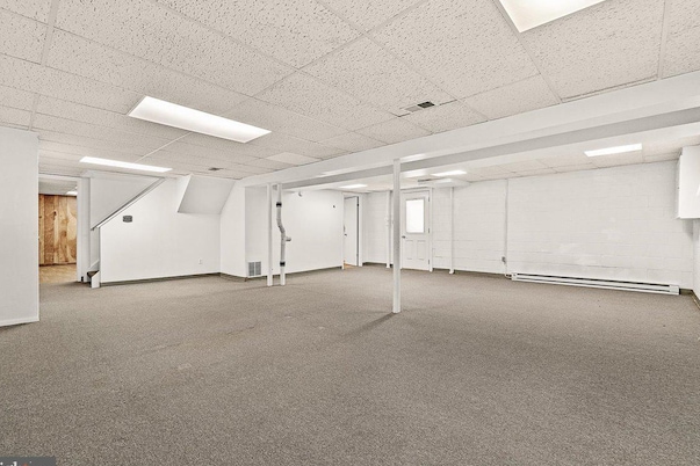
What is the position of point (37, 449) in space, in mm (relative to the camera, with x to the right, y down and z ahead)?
(-1625, 1126, 1682)

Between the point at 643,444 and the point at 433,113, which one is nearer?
the point at 643,444

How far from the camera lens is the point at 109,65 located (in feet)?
7.85

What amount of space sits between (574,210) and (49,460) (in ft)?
27.9

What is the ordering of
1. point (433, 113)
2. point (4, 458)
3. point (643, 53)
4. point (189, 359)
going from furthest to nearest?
point (433, 113) → point (189, 359) → point (643, 53) → point (4, 458)

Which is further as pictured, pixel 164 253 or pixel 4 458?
pixel 164 253

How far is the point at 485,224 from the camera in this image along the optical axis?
844 cm

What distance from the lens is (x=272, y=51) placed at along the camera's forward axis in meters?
2.23

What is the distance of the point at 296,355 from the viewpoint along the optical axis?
119 inches

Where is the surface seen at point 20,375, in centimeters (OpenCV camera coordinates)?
(-261, 113, 256)

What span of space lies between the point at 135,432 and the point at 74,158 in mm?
5444

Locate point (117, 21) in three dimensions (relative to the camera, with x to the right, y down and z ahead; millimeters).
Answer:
(-1340, -1222, 1893)

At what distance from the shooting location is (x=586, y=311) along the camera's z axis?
474 centimetres

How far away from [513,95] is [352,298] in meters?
3.84

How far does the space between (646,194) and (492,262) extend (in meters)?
3.23

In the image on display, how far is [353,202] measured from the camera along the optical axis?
11097 mm

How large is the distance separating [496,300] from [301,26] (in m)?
5.02

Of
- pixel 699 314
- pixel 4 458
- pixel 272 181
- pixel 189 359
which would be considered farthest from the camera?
pixel 272 181

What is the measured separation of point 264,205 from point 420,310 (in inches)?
191

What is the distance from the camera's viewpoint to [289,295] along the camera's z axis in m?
5.96

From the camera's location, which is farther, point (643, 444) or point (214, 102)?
point (214, 102)

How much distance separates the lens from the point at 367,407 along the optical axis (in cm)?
214

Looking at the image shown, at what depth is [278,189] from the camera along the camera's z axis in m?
7.14
